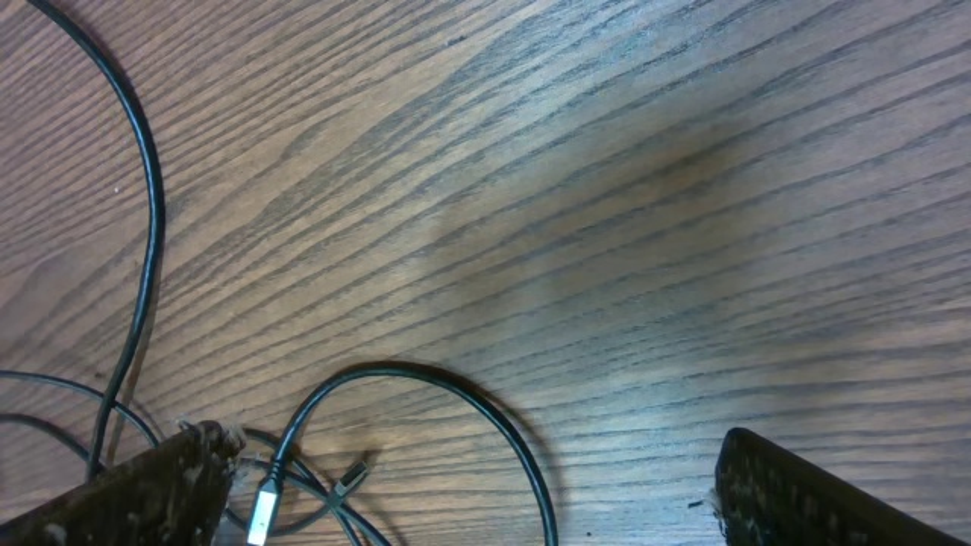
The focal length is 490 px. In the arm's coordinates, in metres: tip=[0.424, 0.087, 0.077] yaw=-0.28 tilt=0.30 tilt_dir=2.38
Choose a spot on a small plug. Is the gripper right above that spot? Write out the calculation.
Small plug: pixel (267, 493)
Where the gripper would land: (544, 304)
Gap right in the picture ≈ -0.121 m
Gap up in the picture ≈ -0.103 m
Picture right, in the arm's axes = (cos(yaw), sin(yaw)) = (cos(-0.28), sin(-0.28)) = (0.961, -0.276)
Picture up, in the arm's axes = (-sin(yaw), cos(yaw)) = (0.276, 0.961)
Move = gap right × picture right + gap up × picture up = -0.121 × (0.961, -0.276) + (-0.103) × (0.276, 0.961) = (-0.145, -0.066) m
Target = tip + move = (0.424, 0.087) + (-0.145, -0.066) = (0.279, 0.021) m
Distance to move = √((-0.145)² + (-0.066)²) = 0.159 m
Lined up (within 0.02 m)? 0.159 ≥ 0.02, so no
